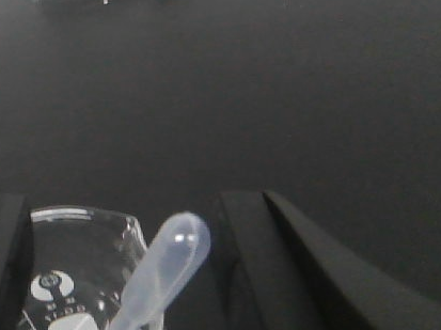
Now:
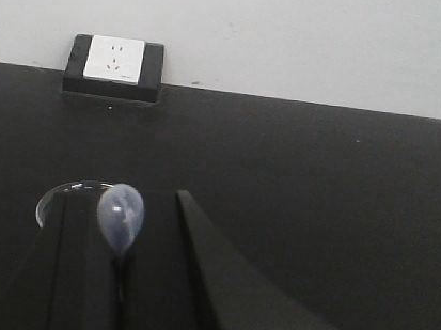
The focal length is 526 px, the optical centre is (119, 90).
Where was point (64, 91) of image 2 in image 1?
out of view
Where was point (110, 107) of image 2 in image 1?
[106, 1]
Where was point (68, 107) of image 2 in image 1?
[49, 20]
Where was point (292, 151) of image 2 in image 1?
out of view
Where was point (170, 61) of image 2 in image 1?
out of view
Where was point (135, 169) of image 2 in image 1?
[157, 91]
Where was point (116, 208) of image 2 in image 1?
moved
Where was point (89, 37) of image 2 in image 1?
out of view
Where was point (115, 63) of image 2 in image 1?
out of view
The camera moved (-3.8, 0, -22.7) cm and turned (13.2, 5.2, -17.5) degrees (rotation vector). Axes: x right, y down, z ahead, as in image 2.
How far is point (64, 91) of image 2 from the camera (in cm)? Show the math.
Same point in image 1: out of view, so can't triangulate
Depth by eye ≈ 79.4 cm
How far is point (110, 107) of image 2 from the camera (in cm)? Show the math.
Same point in image 1: (106, 1)
Lens distortion: small
With the camera's turn undone = (106, 1) rotated by (-13.2, -5.2, 17.5) degrees = (68, 114)
Disparity in x = 68 - 110 = -42 px
Pixels from centre = 68 - 119 = -51 px
Depth = (focal length · move right - pixels from centre · move ahead) / disparity = (526 · (-3.8) - (-51) · (-22.7)) / (-42) = (-1998.8 - 1157.7) / (-42) = -3156.5 / (-42) = 75.2 cm
